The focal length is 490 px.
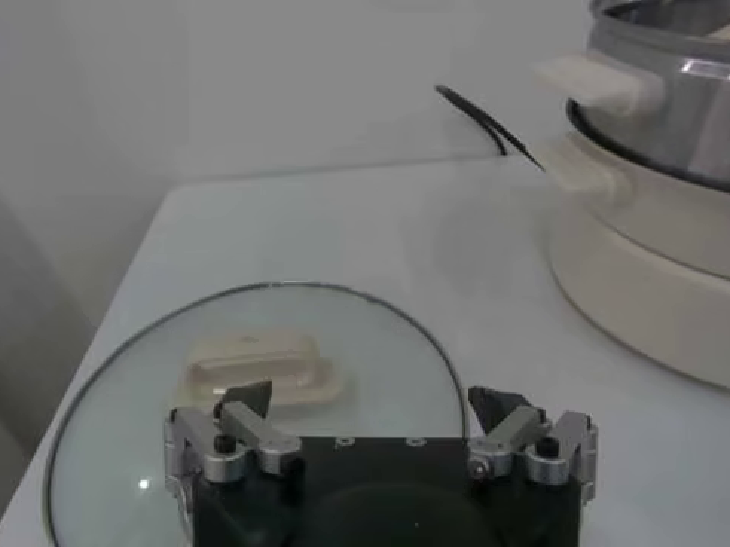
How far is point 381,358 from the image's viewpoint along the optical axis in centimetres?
38.5

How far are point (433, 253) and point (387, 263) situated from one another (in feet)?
0.166

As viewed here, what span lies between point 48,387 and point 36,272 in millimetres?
248

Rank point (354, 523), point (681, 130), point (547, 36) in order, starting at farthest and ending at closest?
point (547, 36) → point (681, 130) → point (354, 523)

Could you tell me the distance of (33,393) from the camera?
819mm

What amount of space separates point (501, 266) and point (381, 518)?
0.389 metres

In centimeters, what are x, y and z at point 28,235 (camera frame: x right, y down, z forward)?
(-46.2, -5.2, 64.9)

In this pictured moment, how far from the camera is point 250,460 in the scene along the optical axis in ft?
0.493

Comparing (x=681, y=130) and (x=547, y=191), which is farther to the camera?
(x=547, y=191)

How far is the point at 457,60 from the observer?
1.948ft

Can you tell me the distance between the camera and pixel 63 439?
325 millimetres

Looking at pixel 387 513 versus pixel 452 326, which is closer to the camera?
pixel 387 513

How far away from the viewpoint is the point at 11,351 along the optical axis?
0.762 meters

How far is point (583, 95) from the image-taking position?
304 mm

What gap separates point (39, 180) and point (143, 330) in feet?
1.136

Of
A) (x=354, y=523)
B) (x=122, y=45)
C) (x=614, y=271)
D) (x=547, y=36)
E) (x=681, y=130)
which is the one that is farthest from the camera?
(x=547, y=36)

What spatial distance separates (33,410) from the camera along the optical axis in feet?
2.774

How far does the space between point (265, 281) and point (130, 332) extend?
0.129 metres

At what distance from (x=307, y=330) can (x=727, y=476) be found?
0.301 meters

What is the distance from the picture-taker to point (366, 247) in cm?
51.8

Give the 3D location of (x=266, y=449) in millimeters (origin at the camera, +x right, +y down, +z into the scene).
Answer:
(-30, 54, 149)

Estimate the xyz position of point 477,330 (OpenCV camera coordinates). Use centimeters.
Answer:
(9.5, 4.8, 41.7)

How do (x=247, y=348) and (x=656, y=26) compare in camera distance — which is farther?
(x=656, y=26)
